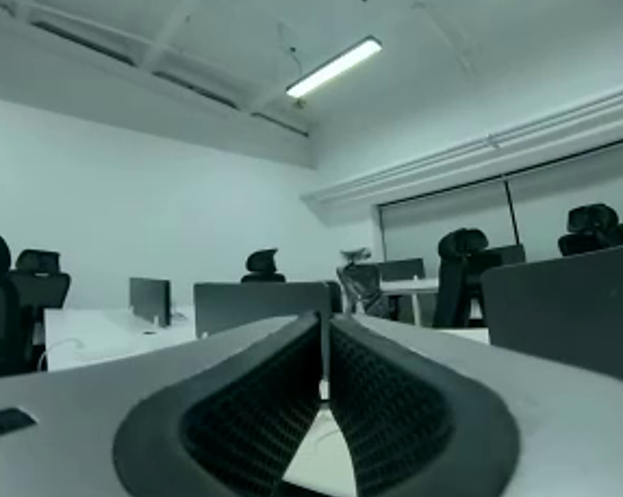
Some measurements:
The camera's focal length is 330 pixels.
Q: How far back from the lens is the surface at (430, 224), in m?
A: Maybe 3.74 m.
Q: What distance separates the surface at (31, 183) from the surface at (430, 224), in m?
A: Roughly 4.01 m in a straight line.
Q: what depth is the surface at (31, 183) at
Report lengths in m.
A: 2.25 m, roughly.
